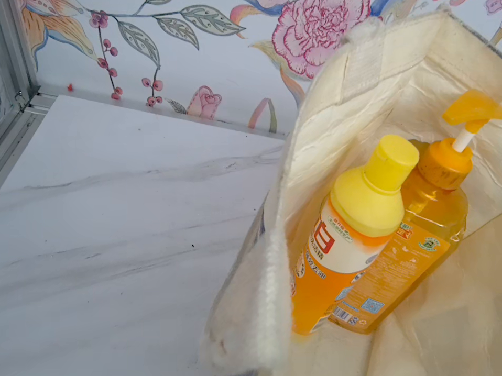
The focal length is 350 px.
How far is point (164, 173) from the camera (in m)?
0.490
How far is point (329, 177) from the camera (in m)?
0.273
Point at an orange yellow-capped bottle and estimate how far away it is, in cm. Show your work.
Pixel: (359, 220)
Edges: (318, 218), (379, 252)
Size in the image = √((379 - 318)² + (252 - 218)²) = 70 px
Physical size ≈ 5.0 cm
Distance from the camera = focal length · physical size / size in the image = 350 · 5.0 / 70 = 25.0 cm
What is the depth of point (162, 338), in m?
0.358
